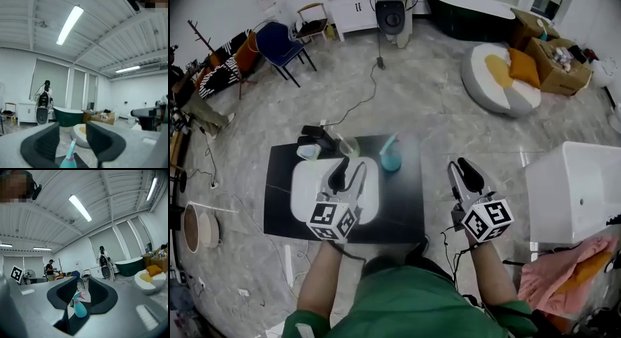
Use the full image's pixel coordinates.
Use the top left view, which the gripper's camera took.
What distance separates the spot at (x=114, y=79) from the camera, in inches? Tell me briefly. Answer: The spot at (x=114, y=79) is at a depth of 186.8 in.
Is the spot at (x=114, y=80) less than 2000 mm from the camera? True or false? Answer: false
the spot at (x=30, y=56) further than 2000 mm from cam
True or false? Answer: true
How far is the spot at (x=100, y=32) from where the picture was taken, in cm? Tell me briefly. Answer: The camera is separated from the spot at (x=100, y=32) by 198.7 cm.
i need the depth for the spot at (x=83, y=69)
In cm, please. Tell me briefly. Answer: The spot at (x=83, y=69) has a depth from the camera of 419.9 cm.
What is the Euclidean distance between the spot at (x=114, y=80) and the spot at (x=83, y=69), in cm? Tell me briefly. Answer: The spot at (x=114, y=80) and the spot at (x=83, y=69) sit about 245.6 cm from each other.
